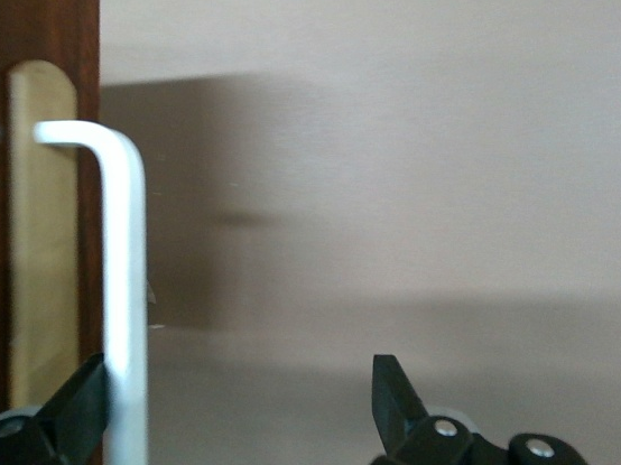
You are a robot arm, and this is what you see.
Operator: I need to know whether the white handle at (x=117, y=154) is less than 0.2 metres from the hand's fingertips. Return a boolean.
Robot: True
